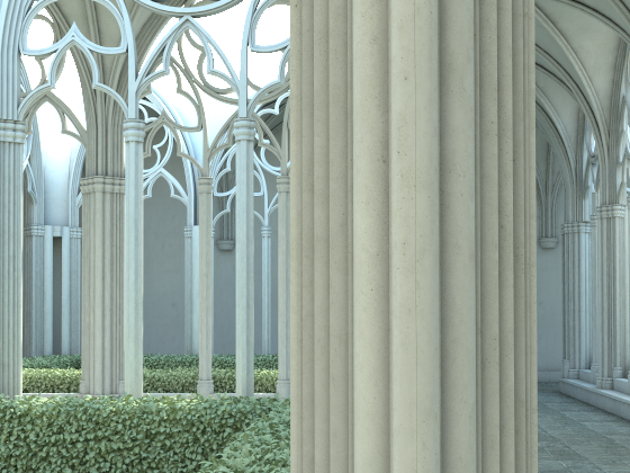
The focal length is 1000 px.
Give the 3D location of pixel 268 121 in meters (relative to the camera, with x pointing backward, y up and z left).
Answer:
(-27.79, 3.16, 1.28)

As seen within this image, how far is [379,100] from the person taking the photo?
8.81ft

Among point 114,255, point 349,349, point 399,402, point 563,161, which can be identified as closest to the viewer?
point 399,402

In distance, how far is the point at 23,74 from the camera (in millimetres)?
23460

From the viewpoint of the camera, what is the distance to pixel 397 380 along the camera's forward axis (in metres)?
2.55

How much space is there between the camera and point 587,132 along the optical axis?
75.6 feet

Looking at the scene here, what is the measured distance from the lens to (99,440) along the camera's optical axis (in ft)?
34.0

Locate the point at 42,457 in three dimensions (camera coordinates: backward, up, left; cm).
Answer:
(-1032, -230, 284)

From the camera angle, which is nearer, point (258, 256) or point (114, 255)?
point (114, 255)

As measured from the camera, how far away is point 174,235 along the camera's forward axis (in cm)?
2902

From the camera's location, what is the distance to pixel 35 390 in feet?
53.9

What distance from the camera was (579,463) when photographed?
12021mm

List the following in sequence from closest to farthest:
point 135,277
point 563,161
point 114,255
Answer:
1. point 135,277
2. point 114,255
3. point 563,161

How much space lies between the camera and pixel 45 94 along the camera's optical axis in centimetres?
1654

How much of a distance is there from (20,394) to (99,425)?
163 cm

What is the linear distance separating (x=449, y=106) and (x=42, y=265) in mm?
22709

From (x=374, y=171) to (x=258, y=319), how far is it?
26165 millimetres

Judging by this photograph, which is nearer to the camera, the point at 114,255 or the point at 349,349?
the point at 349,349

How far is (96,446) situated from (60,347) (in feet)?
49.9

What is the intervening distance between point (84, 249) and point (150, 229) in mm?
12879

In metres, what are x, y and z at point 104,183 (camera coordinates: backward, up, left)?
(-16.11, 0.85, 3.37)

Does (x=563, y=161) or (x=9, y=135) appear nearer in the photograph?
(x=9, y=135)

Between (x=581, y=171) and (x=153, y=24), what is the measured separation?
11.5 meters
